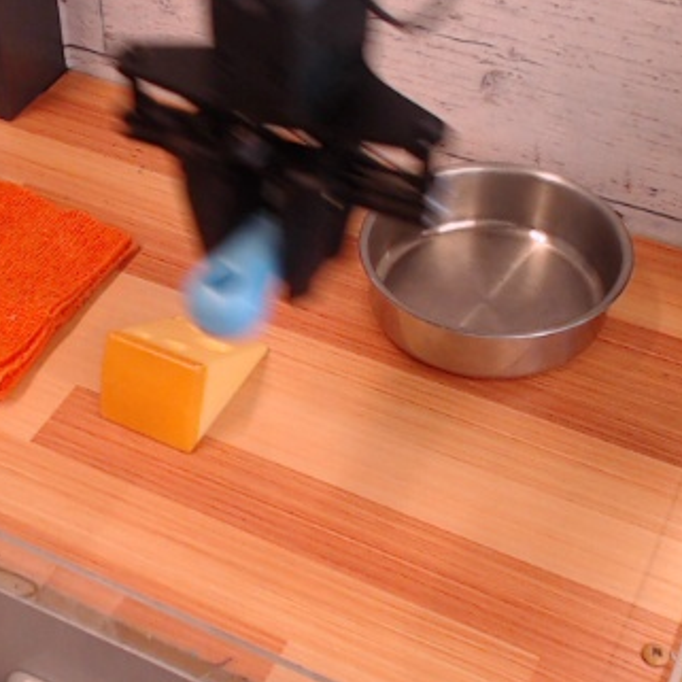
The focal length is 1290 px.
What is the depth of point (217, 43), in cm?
34.5
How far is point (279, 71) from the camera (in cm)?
34.1
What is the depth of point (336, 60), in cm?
35.7
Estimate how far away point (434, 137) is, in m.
0.345
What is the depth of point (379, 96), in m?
0.359
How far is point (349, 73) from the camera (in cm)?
36.7
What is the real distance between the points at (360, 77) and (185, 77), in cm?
5.0
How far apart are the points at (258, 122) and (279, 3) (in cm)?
3.7
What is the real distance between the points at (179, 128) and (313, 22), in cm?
6.4
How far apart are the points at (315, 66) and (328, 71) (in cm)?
1.0
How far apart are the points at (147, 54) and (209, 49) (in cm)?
1.8
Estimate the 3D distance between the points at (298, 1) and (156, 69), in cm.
6.2
